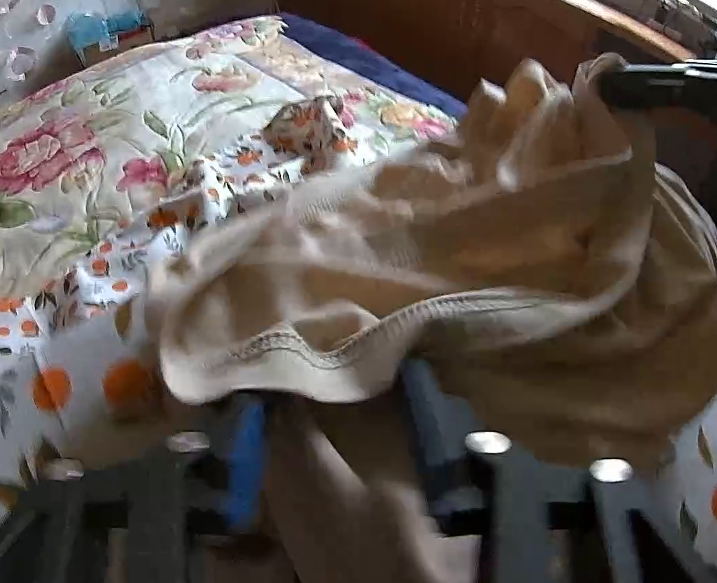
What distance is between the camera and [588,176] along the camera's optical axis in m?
0.143

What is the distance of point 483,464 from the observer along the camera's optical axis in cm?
7.4

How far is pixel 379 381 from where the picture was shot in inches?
4.20

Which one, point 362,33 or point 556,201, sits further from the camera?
point 362,33

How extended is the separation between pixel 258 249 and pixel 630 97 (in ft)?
0.563

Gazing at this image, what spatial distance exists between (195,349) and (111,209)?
0.540 m

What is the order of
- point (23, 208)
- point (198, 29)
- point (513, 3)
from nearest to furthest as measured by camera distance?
point (23, 208)
point (513, 3)
point (198, 29)

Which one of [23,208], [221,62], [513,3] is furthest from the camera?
[513,3]

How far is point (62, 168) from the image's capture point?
0.592 meters

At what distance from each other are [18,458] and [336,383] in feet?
0.458

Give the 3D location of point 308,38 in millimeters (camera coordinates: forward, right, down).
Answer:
(988, -128, -679)

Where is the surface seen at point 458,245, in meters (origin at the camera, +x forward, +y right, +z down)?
(0.144, 0.035, -0.016)

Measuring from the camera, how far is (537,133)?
15.8 cm

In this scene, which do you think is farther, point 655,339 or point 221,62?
point 221,62

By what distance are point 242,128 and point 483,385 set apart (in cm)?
67.7

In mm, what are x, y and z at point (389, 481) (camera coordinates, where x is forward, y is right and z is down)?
(104, 9, 50)

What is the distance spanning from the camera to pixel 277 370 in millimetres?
106

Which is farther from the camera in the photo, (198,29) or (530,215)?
(198,29)

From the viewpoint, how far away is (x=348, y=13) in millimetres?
1450

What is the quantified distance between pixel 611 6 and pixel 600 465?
5.197ft

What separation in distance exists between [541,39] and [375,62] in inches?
22.15

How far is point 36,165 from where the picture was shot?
0.597 metres

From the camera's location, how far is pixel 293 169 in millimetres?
577
